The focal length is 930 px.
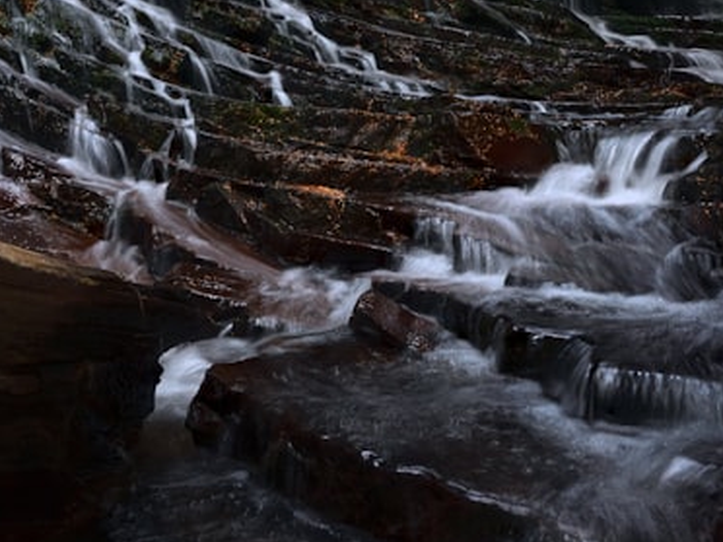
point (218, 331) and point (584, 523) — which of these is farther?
point (218, 331)

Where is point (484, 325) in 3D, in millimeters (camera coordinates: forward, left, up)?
(5306, -658, -271)

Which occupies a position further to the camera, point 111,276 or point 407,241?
point 407,241

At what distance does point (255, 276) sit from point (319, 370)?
1.55 metres

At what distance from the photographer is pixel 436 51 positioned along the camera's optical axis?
9906mm

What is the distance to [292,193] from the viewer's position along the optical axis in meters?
6.98

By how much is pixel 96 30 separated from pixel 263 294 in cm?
397

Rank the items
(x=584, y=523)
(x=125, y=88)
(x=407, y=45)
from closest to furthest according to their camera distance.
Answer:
1. (x=584, y=523)
2. (x=125, y=88)
3. (x=407, y=45)

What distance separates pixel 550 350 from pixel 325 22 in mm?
6282

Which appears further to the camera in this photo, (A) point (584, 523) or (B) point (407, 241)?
(B) point (407, 241)

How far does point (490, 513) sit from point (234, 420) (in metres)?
1.36

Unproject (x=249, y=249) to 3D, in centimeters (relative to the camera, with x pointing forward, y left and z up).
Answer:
(674, 82, 17)

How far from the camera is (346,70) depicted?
9.30 m

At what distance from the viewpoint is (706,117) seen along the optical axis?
7977mm

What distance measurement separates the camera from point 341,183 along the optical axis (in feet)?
23.9

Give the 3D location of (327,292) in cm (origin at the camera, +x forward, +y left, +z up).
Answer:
(627, 24, -12)

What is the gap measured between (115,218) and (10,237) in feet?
2.89

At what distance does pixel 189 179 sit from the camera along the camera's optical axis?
7137mm

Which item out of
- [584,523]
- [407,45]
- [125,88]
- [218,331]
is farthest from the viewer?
[407,45]

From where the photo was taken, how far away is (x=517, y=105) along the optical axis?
8.83 meters

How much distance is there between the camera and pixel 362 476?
3873 mm

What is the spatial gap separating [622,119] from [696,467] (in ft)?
16.5

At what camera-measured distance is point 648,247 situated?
634 cm
